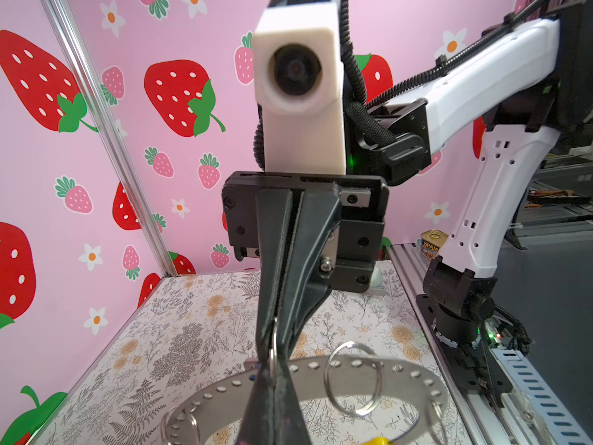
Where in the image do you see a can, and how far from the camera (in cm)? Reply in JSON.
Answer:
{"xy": [429, 245], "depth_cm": 67.5}

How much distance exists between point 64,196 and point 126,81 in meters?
0.31

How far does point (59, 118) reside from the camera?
54.6cm

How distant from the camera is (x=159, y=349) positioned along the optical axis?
532 millimetres

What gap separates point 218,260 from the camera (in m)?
0.83

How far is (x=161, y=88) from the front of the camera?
61.8 centimetres

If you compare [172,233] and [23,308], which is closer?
[23,308]

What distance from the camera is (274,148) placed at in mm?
154

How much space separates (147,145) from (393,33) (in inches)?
25.90

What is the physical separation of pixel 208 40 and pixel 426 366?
76.4 cm

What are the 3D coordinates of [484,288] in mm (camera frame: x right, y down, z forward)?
(280, 94, 399)

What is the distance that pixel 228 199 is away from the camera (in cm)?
15.3

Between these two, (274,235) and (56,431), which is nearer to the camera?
(274,235)

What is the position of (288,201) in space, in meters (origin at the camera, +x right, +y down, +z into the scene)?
(-0.005, -0.010, 0.137)

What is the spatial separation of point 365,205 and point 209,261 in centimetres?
77.2

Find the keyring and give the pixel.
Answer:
[379, 383]

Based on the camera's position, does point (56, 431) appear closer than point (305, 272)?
No

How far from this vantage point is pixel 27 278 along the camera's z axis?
1.450 feet

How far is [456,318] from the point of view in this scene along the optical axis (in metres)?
0.43
